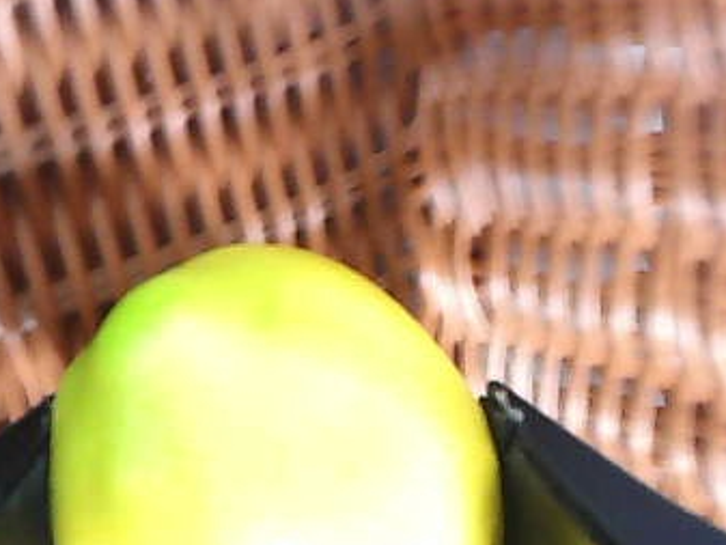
Input: What's the range from the camera to point column 136, row 149 in inches? Answer in JSON.
Output: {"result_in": 5.5}
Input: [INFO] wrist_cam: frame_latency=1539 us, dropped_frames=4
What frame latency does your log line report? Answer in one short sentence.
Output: The frame latency is 1539 us.
Input: Point column 720, row 436 farther than the lemon at column 276, row 502 by in inches? Answer in JSON.
Output: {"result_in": 1.5}
Input: What's the additional depth of point column 548, row 166 compared with point column 220, row 440 in inches? Answer in JSON.
Output: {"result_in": 1.4}
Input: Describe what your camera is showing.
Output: A smooth, rounded yellow-green object sits between two dark gripper fingers, with brown wickerwork behind it.
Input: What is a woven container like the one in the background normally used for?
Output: Holding or carrying things
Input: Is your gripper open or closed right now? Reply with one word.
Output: Open
